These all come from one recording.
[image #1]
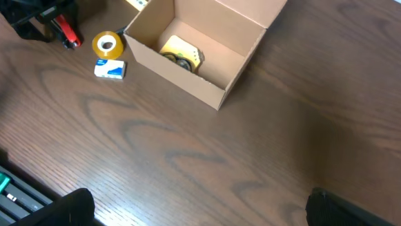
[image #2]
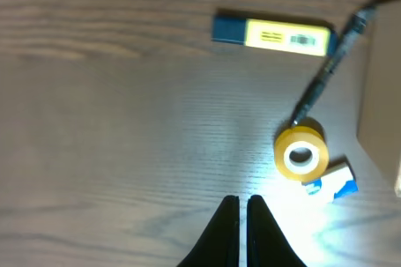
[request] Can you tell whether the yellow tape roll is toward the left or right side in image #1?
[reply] Left
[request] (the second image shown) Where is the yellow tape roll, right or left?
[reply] Right
